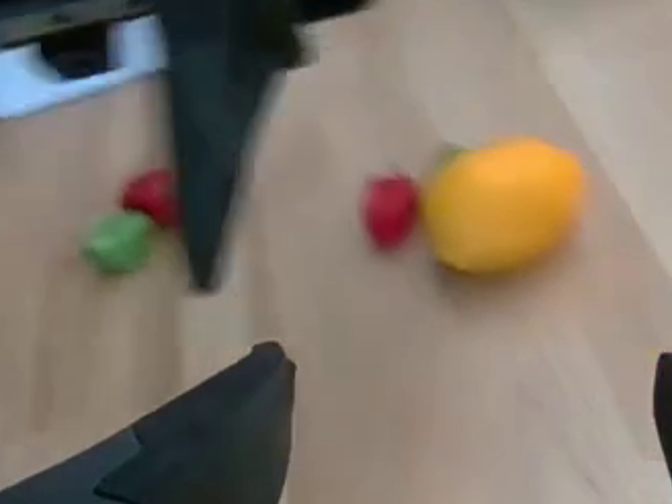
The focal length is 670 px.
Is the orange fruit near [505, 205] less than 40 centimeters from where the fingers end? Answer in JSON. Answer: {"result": true}
